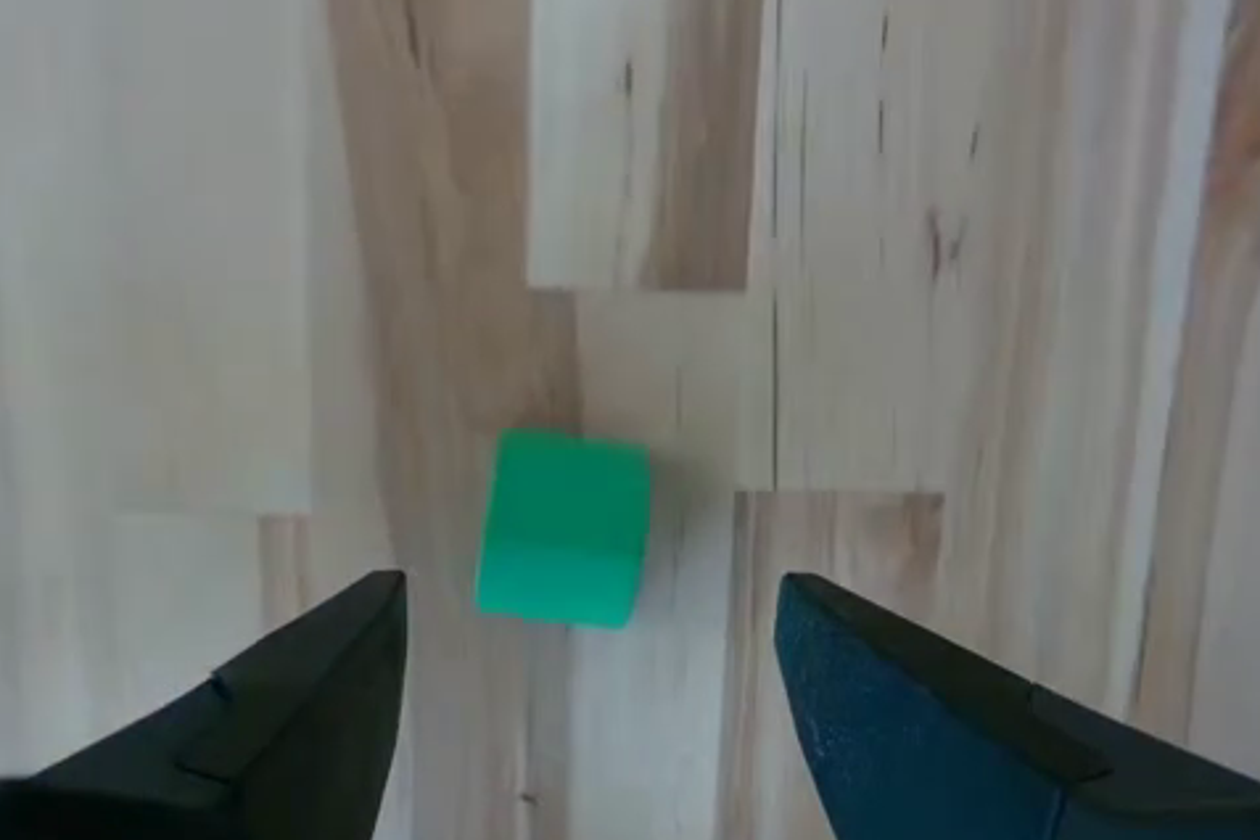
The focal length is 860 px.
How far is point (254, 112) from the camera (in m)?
0.169
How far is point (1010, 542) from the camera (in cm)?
18.0
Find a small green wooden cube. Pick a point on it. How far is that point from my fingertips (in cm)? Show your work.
Where the fingertips would meet: at (608, 617), depth ≈ 11.0 cm
Small green wooden cube: at (563, 524), depth ≈ 16.5 cm
Forward = object depth − fingertip depth = 16.5 − 11.0 = 5.5 cm
Right of the fingertips ≈ -0.3 cm
Down from the fingertips ≈ -0.8 cm
Straight-line distance = √(forward² + right² + down²) = √(5.5² + (-0.3)² + (-0.8)²) = 5.6 cm
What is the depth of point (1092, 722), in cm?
6.8
